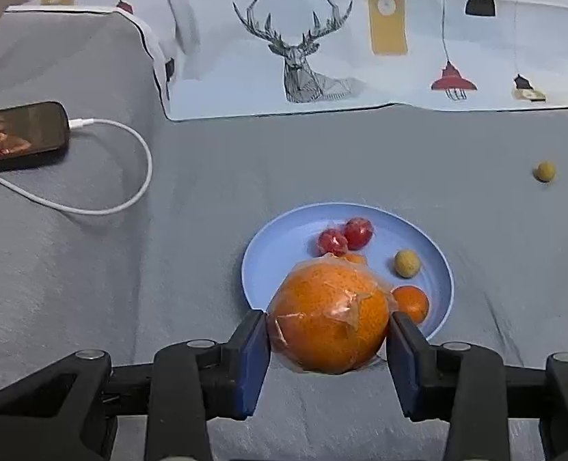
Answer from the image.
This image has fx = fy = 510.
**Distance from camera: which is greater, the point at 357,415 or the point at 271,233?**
point at 271,233

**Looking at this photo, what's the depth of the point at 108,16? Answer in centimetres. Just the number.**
56.0

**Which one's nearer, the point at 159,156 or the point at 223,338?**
point at 223,338

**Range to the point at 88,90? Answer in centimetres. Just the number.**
46.0

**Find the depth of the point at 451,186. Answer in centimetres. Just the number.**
60.4

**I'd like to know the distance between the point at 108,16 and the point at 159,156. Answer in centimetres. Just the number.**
18.9

